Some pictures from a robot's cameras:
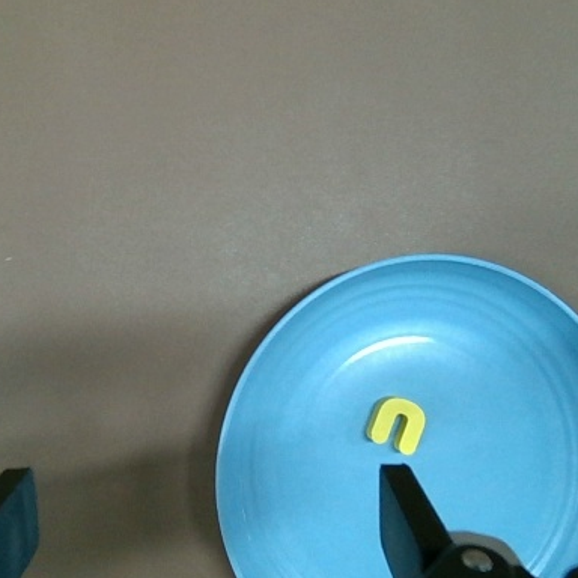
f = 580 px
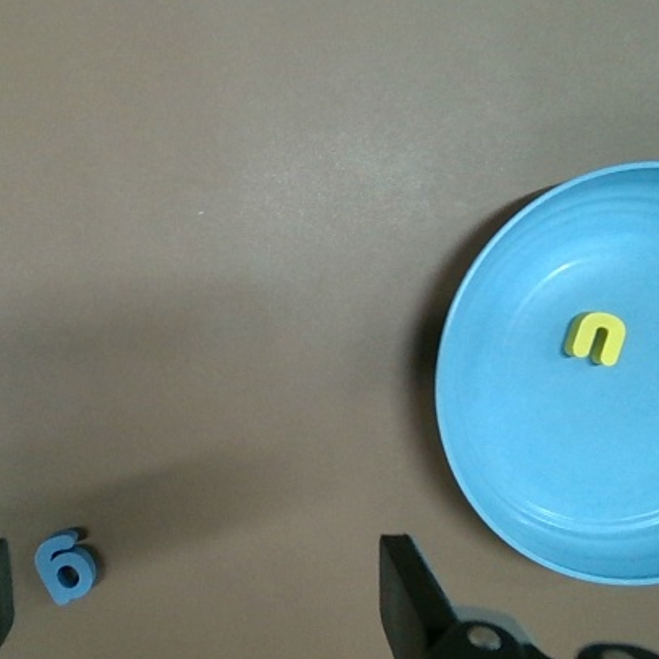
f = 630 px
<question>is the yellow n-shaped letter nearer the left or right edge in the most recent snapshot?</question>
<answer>Right.</answer>
